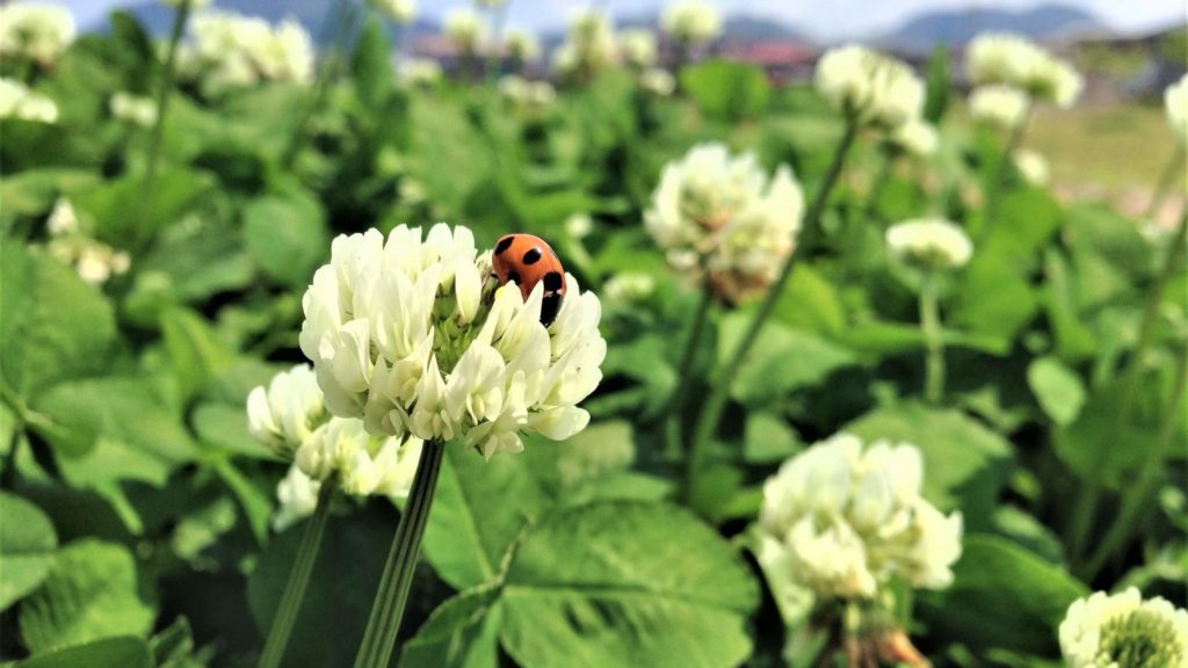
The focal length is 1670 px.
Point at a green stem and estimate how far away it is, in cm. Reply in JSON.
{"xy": [757, 324], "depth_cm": 20.7}
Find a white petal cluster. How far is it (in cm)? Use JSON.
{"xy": [446, 342], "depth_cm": 11.3}
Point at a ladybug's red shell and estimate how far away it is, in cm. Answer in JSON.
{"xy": [531, 270], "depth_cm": 11.2}
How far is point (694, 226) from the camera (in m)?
0.22
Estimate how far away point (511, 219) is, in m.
0.29
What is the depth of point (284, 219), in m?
0.26
